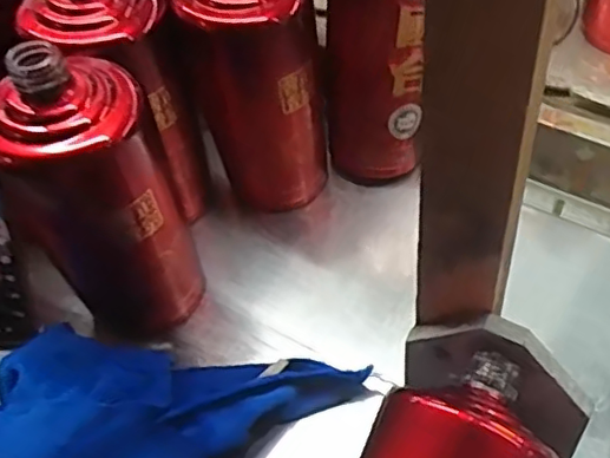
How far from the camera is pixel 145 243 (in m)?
0.410

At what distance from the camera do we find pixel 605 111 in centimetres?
52.4

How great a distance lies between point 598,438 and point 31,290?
35.3 cm

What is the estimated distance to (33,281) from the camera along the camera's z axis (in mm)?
454

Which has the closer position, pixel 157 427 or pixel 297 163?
pixel 157 427

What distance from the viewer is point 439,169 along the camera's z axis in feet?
0.870

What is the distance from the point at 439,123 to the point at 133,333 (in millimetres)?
291

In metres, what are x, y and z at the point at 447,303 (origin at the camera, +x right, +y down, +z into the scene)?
(0.068, 0.036, 0.332)

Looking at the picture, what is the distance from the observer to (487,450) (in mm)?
281

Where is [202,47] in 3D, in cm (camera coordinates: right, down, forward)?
(-5.9, -10.8, 44.1)

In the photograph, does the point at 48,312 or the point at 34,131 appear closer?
the point at 34,131

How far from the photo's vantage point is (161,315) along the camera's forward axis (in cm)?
46.8

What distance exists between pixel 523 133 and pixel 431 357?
0.508 ft

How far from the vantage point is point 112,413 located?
1.319ft

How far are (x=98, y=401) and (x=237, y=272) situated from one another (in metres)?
0.137

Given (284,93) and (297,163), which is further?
(297,163)

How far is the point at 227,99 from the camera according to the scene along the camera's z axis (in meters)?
0.465

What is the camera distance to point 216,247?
528 millimetres

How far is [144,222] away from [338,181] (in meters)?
0.195

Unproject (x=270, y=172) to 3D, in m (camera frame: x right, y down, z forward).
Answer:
(-0.022, -0.039, 0.507)

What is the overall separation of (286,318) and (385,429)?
17.9 cm

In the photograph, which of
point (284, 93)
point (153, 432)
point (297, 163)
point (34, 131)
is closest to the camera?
point (34, 131)

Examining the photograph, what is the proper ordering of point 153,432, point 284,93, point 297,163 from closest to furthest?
1. point 153,432
2. point 284,93
3. point 297,163
